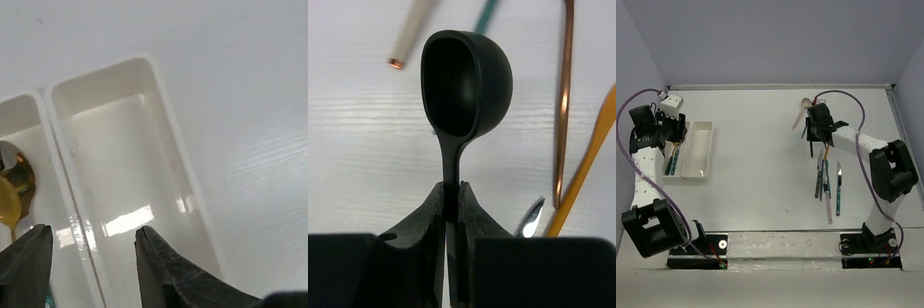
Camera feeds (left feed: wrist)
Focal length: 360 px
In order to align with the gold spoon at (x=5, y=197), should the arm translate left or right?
left

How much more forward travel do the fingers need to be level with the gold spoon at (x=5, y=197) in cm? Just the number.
12.2

